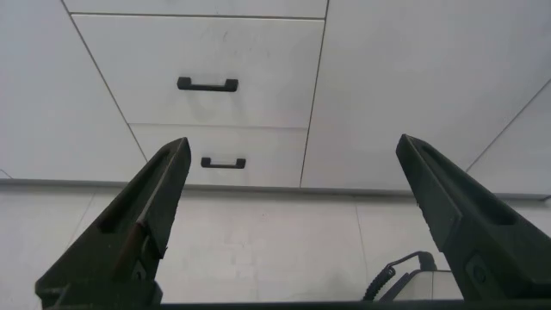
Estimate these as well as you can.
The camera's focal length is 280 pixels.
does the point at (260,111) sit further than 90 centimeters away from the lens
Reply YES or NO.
NO.
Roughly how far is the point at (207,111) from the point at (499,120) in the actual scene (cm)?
56.9 centimeters.
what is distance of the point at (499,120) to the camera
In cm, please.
54.5 centimeters.
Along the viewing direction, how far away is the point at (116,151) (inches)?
24.4 inches.
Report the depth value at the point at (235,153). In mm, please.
623 millimeters.
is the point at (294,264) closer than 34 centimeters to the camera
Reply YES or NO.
NO.
